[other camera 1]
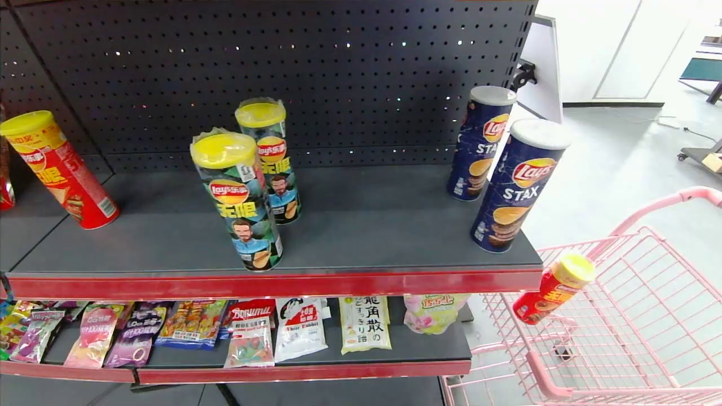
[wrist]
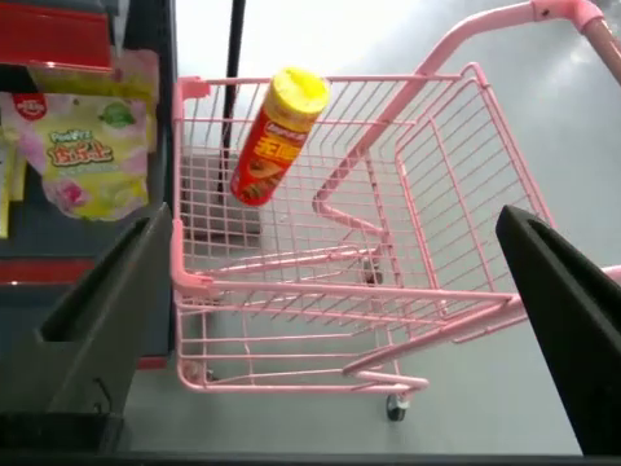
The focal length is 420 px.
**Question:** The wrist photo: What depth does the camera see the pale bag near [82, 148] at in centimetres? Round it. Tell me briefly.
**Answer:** 55 centimetres from the camera.

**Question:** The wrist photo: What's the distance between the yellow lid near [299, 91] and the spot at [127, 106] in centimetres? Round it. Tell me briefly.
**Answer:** Somewhere around 24 centimetres.

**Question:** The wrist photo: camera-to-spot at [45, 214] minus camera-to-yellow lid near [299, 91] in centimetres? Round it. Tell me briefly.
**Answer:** That's about 16 centimetres.

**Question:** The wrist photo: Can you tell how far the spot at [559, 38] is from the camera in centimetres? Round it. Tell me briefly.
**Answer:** Roughly 247 centimetres from the viewpoint.

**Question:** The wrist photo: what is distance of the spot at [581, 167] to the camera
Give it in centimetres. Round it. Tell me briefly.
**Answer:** The spot at [581, 167] sits about 197 centimetres away.

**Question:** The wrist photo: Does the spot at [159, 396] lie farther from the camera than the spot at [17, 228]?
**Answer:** yes

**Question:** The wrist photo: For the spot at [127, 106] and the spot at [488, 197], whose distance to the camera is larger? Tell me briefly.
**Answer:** Probably the spot at [488, 197].

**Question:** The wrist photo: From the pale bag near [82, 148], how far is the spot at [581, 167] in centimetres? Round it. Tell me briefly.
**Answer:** roughly 211 centimetres

